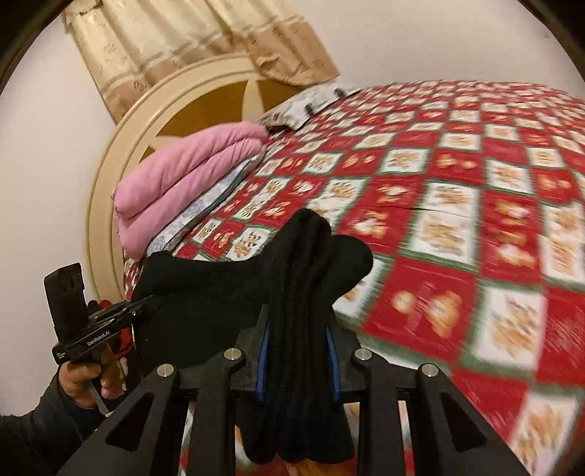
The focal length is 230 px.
### Quick check: how far is the round cream headboard located at (110,176) from pixel (310,149), in inches? Leave out the unit.
31.8

### Pixel (289,290) — depth, in inches? Leave out the unit.
3.8

### How far from the camera would you say the round cream headboard located at (110,176) is, in inches? Leave out the unit.
25.8

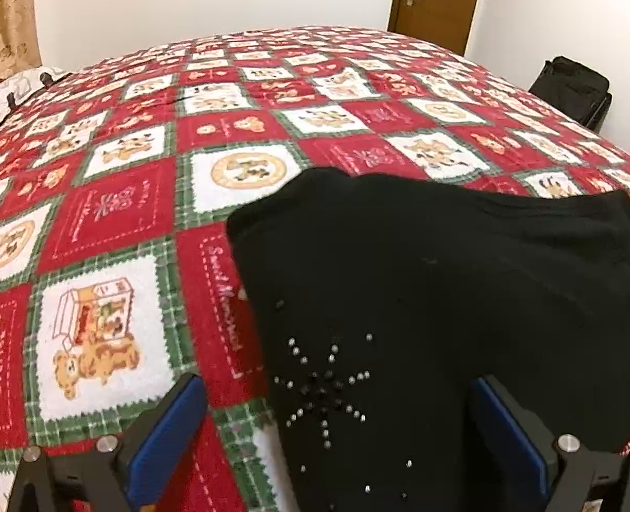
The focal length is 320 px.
### Quick check: how far is the red teddy-bear quilt located at (103,223) from the black pants located at (448,306), in inches? Leave out the unit.
7.6

### Pixel (168,433) — depth, in inches? Leave out the unit.
3.0

### How far from the camera would you say pixel (456,77) is, in inches? Leave out the unit.
22.2

